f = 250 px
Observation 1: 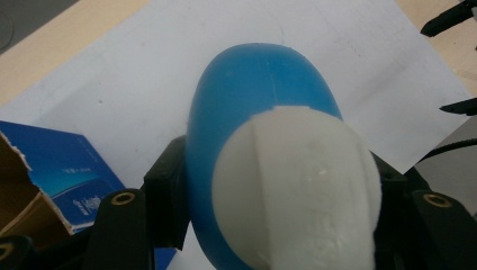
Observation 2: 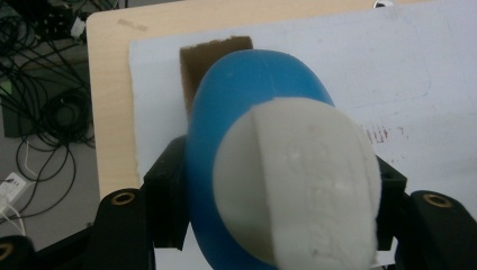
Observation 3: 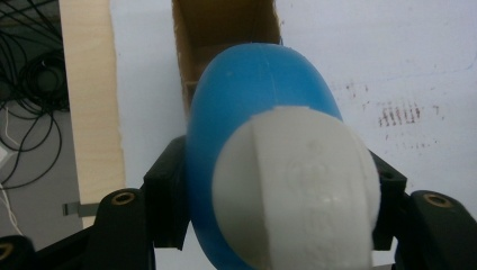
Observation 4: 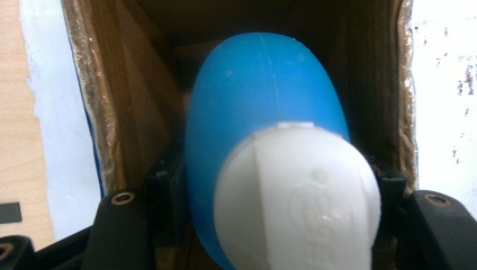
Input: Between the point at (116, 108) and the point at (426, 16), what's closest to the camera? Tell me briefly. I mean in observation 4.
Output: The point at (116, 108), by the look of it.
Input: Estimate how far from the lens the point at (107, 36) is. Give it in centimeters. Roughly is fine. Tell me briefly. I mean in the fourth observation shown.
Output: Depth: 8 centimeters.
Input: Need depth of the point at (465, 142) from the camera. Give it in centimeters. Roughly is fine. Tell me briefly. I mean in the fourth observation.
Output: 26 centimeters from the camera.
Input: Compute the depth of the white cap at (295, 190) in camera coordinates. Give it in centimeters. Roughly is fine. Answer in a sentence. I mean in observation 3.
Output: It's 5 centimeters away.
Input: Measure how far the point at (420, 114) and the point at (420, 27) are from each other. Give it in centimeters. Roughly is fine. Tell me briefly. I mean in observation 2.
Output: Straight line: 19 centimeters.
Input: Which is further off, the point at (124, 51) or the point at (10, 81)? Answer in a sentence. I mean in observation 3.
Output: The point at (10, 81), it's more distant.
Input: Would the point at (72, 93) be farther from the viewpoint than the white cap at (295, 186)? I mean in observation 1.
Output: yes
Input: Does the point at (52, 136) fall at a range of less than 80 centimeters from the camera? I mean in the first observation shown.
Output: yes
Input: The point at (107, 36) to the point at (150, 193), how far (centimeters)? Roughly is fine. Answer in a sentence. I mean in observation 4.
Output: It's about 5 centimeters.
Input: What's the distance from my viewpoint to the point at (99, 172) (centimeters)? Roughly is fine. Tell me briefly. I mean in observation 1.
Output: 36 centimeters, roughly.
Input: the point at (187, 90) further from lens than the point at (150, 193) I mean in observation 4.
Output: yes
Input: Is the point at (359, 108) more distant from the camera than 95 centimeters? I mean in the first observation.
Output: no
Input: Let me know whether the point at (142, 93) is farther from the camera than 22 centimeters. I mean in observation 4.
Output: no
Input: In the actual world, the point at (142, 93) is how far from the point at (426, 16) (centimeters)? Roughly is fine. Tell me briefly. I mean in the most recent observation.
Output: Estimated: 29 centimeters.
